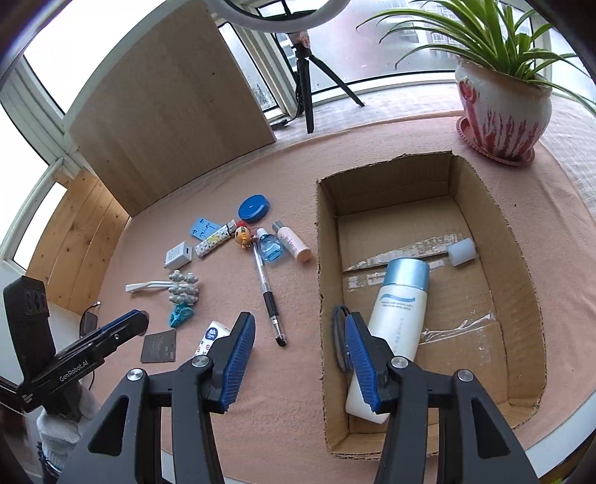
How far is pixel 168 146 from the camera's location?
446mm

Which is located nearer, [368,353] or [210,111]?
[368,353]

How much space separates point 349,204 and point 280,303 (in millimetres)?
140

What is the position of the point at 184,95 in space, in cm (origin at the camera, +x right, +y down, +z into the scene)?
(-24.5, -35.0, 35.3)

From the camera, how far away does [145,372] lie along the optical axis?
0.06 meters

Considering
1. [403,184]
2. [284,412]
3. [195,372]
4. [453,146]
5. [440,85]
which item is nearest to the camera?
[195,372]

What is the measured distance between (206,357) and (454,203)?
28.3 centimetres

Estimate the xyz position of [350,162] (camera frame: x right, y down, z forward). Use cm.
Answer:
(8.0, -15.0, 32.8)

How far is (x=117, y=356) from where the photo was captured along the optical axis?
33.2cm

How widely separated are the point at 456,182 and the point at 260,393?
0.32 metres

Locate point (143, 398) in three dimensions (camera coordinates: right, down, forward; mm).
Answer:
(-51, 46, 52)

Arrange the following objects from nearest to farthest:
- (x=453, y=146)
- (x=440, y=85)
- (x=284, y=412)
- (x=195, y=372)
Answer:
(x=195, y=372) < (x=284, y=412) < (x=453, y=146) < (x=440, y=85)

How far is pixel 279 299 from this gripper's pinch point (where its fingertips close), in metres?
0.13

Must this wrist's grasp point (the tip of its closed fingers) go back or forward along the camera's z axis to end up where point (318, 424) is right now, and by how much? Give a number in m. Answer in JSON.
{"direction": "forward", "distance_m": 0.047}

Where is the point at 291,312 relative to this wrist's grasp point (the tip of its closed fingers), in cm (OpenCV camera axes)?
(-0.9, 2.2, 11.7)

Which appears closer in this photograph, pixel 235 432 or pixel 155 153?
pixel 235 432

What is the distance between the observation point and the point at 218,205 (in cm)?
40.4

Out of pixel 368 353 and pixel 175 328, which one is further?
pixel 175 328

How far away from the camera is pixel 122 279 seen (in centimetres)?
45.0

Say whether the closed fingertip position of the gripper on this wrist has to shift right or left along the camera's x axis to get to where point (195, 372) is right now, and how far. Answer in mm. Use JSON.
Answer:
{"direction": "left", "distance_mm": 37}

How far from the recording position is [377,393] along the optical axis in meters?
0.06

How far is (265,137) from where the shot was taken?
0.44 meters

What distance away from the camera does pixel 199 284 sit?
0.32 metres

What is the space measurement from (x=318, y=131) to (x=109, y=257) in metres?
0.70

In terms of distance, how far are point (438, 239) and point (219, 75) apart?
1.565ft

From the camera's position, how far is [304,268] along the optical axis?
0.878ft

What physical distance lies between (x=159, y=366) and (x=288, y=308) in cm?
23.1
